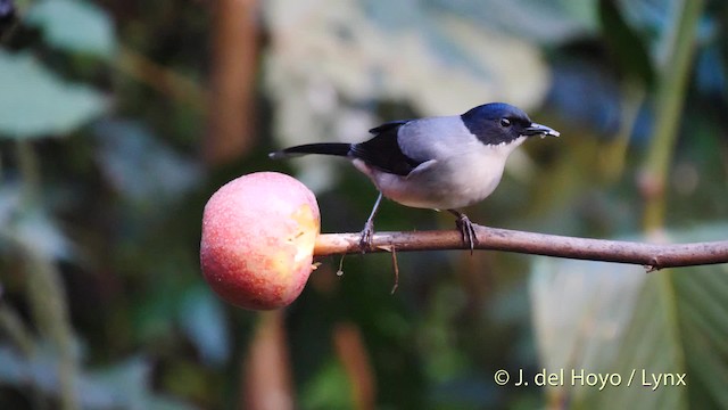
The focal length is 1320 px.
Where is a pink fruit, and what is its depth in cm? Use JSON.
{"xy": [259, 239], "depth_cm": 58.3}
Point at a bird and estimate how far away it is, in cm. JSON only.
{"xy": [435, 160], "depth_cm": 70.3}
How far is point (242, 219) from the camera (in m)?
0.582
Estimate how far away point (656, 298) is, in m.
0.868
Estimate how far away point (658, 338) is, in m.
0.852
